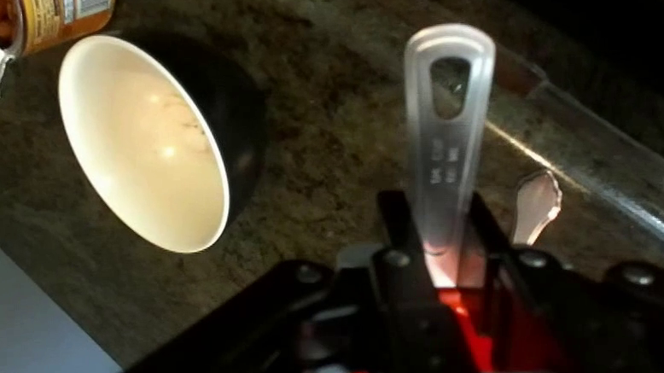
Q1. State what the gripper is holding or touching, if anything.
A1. The gripper appears to be holding a translucent measuring scoop by its slotted handle.

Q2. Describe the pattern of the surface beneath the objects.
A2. Mottled, stone-like, in dark browns and greys

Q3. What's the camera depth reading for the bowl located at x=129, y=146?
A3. 34 cm

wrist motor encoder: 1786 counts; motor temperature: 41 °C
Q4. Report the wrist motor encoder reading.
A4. The wrist motor encoder reads 1786 counts.

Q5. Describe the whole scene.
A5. A bowl with a dark outside and a cream-coloured inside sits tipped towards the camera on a dark, mottled surface, with part of a labelled container at the top left. Black gripper parts fill the bottom of the view, around a translucent handle with a slot in its end. On the right are the decorative end of a metal utensil and a clear, shiny edge.

